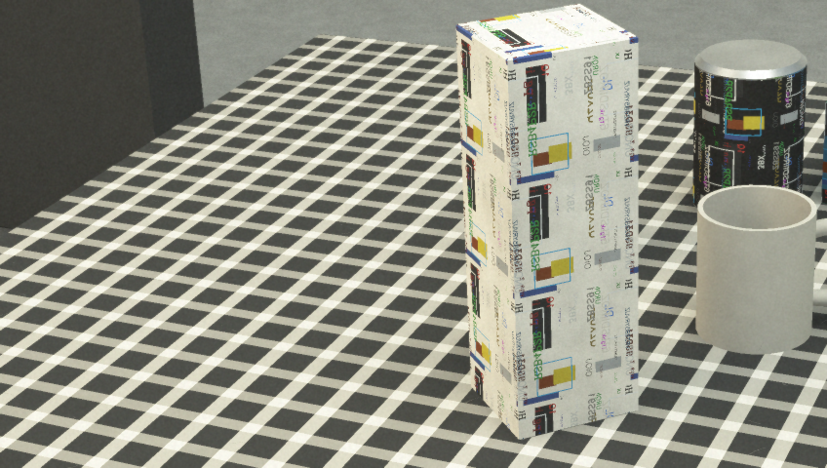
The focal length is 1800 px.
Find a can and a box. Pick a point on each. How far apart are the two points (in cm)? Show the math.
Can: at (748, 116), depth ≈ 118.3 cm
Box: at (551, 215), depth ≈ 93.0 cm
Difference in the image plane ≈ 16.3 cm
Depth difference = 118.3 - 93.0 = 25.3 cm
Straight-line distance = √(difference in the image plane² + depth difference²) = √(16.3² + 25.3²) = 30.1 cm
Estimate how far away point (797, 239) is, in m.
1.03
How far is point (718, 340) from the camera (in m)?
1.06
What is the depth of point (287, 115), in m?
1.46
